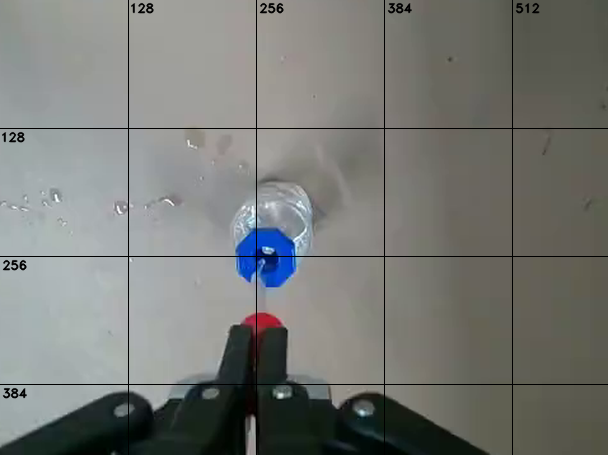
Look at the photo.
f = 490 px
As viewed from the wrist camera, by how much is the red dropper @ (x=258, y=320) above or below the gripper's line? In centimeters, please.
up 1.1 cm

